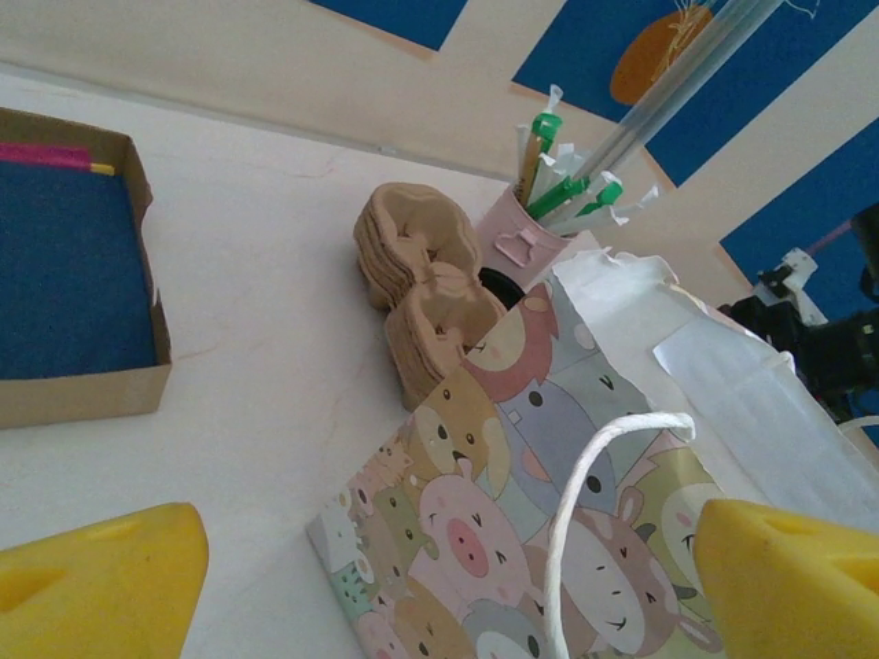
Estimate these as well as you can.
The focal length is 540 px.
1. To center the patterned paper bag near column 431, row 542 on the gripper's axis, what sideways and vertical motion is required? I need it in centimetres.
0.6 centimetres to the left; 12.9 centimetres down
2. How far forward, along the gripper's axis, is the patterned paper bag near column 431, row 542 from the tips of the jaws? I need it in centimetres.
Roughly 11.5 centimetres
